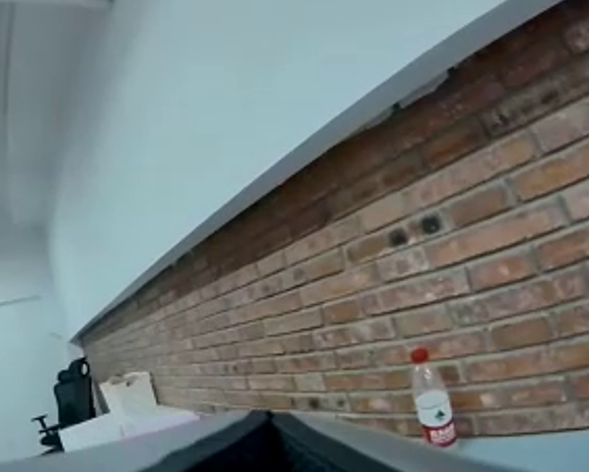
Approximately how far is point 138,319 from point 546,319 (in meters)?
1.823

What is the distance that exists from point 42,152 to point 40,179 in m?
0.537

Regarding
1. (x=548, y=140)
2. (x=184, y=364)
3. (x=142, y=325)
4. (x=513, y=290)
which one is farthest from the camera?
(x=142, y=325)

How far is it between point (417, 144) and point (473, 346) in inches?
15.44

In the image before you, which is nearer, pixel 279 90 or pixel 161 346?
pixel 279 90

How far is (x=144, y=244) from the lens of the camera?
3.692ft

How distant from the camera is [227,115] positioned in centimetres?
72.1

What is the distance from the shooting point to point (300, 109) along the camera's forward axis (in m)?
0.579

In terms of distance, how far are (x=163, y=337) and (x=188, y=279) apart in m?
0.477

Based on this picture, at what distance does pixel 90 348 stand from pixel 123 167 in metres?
2.786

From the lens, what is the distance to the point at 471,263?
0.533 meters

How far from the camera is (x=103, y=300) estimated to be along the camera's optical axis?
1.687 metres

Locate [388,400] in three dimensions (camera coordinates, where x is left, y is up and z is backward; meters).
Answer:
(-0.221, -0.373, -0.658)

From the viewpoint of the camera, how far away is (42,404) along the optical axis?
9.308ft

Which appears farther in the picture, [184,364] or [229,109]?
[184,364]

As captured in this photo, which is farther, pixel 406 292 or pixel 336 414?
pixel 336 414

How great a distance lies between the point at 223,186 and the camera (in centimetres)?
76.0

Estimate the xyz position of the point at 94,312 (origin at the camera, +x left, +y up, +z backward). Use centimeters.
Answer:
(140.0, -53.2, -191.0)

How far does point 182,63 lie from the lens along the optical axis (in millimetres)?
840

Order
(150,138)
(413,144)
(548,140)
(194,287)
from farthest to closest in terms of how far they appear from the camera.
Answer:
(194,287) → (150,138) → (413,144) → (548,140)

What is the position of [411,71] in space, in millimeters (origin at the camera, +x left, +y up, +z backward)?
(-185, 258, -459)

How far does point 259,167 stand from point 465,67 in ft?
1.452

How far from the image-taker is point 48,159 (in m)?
2.604
